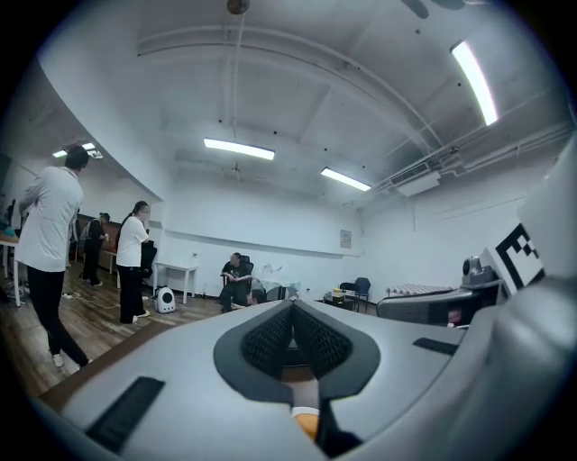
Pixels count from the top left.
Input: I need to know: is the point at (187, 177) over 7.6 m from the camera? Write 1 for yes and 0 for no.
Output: 0
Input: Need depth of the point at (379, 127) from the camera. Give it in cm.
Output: It's 189.7 cm away.
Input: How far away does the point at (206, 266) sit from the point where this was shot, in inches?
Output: 117.1 in or so.
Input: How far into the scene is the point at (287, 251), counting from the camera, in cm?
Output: About 366.1 cm from the camera.
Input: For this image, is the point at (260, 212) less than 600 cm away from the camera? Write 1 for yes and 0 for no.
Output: 1
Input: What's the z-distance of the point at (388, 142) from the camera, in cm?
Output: 215.6 cm.
